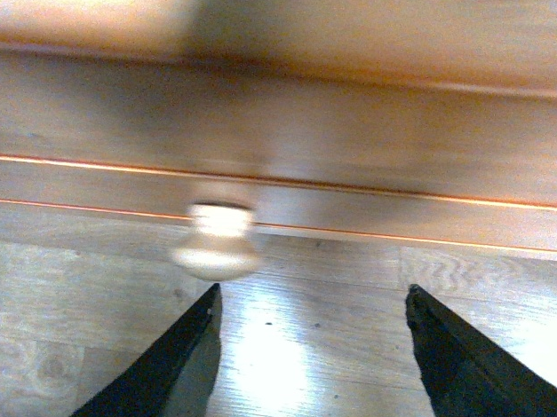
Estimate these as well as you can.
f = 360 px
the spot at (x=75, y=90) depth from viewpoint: 0.061 meters
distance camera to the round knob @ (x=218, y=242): 0.093 meters
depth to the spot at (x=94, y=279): 0.426 meters
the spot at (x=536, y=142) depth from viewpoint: 0.062 meters
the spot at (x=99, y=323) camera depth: 0.417 meters
